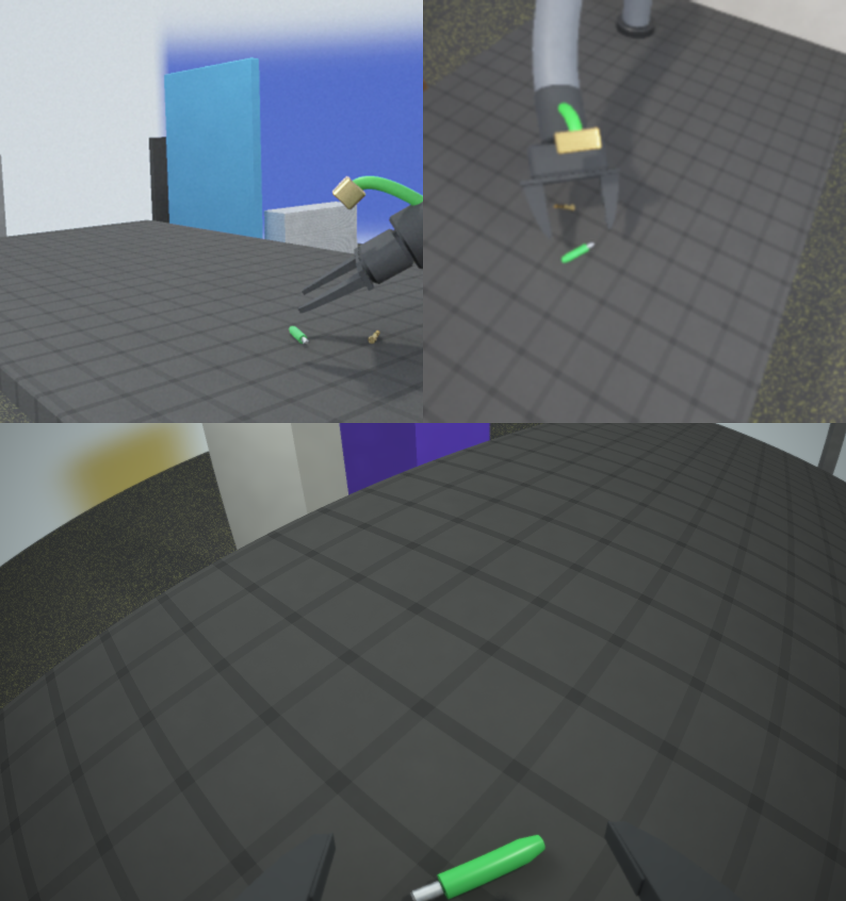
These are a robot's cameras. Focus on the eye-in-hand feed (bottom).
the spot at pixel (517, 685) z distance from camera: 20cm
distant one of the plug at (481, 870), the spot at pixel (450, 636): the spot at pixel (450, 636)
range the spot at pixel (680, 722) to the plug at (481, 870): 12cm
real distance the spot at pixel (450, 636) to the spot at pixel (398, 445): 176cm
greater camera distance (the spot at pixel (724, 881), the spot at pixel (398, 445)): the spot at pixel (398, 445)
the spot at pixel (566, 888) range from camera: 13cm
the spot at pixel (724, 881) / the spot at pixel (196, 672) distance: 27cm
